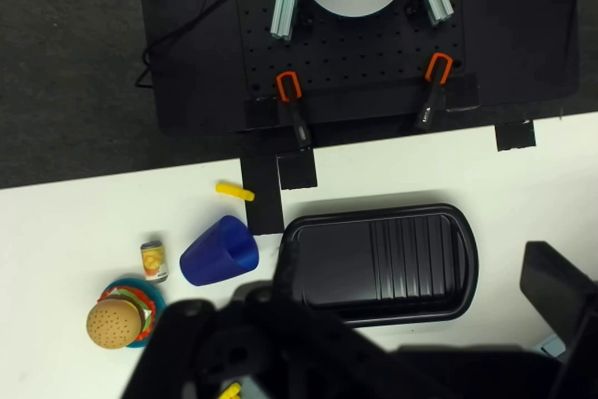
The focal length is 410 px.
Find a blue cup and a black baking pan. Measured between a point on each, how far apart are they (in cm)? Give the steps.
Blue cup: at (219, 257), depth ≈ 50.4 cm
Black baking pan: at (377, 266), depth ≈ 55.2 cm
Gap in the image plane ≈ 20.1 cm
Depth gap = 55.2 - 50.4 = 4.8 cm
Distance = √(gap in the image plane² + depth gap²) = √(20.1² + 4.8²) = 20.7 cm
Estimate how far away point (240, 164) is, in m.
0.560
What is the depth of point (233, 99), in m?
0.594
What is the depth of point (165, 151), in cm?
141.9
